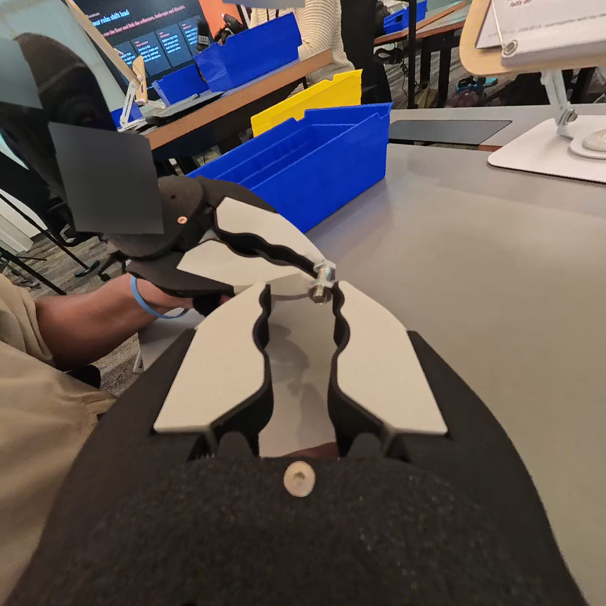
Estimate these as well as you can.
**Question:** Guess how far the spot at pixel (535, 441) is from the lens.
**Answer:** Roughly 15.7 cm.

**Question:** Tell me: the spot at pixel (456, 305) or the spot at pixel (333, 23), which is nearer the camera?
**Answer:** The spot at pixel (456, 305).

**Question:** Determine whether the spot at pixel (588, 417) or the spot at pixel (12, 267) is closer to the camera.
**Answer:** The spot at pixel (588, 417).

